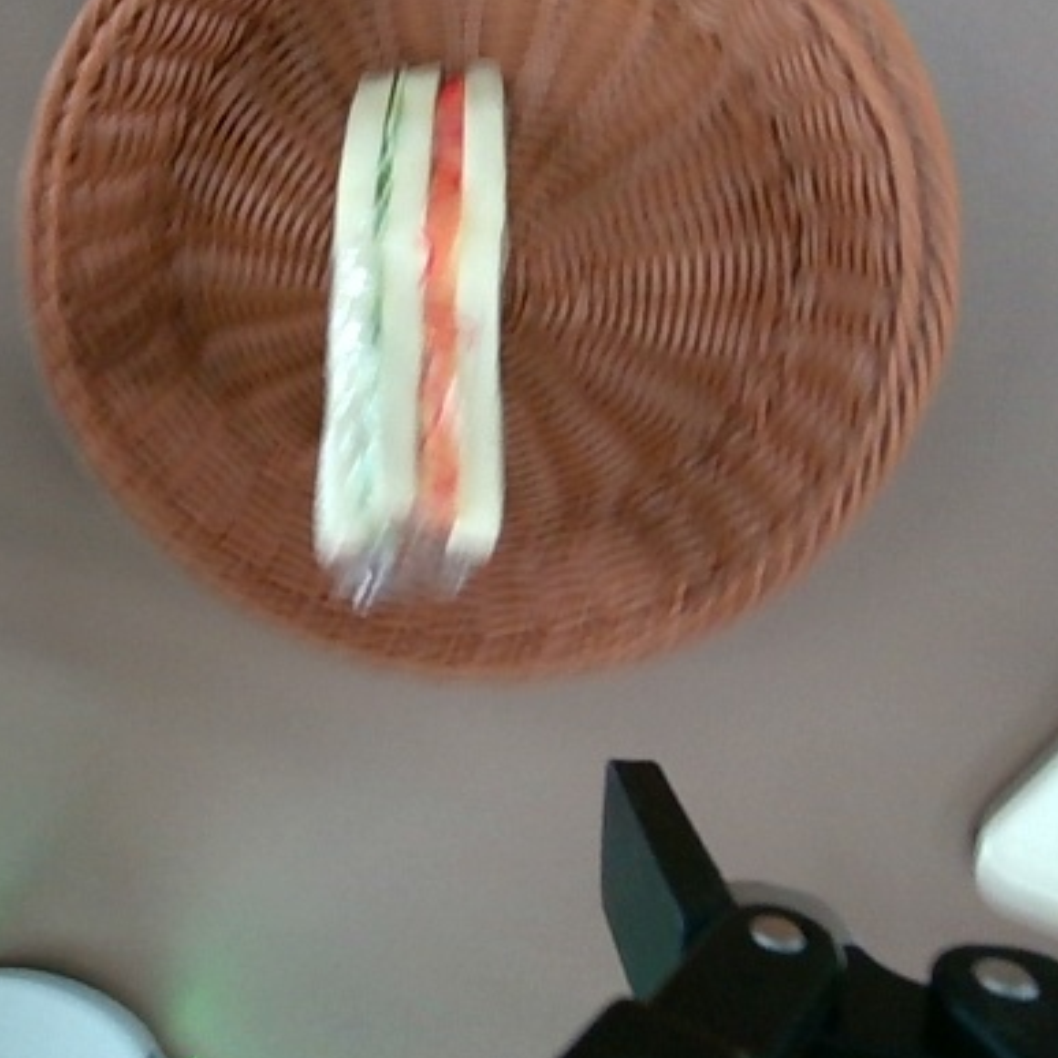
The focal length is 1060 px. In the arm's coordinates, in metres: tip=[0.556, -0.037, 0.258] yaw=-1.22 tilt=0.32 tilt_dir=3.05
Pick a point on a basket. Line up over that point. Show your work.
Basket: pixel (728, 422)
Where the gripper would land: (409, 381)
Gap right in the image: about 0.108 m
Gap up in the image: about -0.049 m
Image right, in the arm's axes = (cos(yaw), sin(yaw)) = (cos(-1.22), sin(-1.22)) = (0.344, -0.939)
Image up, in the arm's axes = (-sin(yaw), cos(yaw)) = (0.939, 0.344)
Move = gap right * image right + gap up * image up = 0.108 * (0.344, -0.939) + (-0.049) * (0.939, 0.344) = (-0.009, -0.118) m
Target = tip + move = (0.556, -0.037) + (-0.009, -0.118) = (0.547, -0.155) m
Length of the move = sqrt((-0.009)^2 + (-0.118)^2) = 0.118 m
Lined up before moving (within 0.02 m)? 0.118 >= 0.02, so no
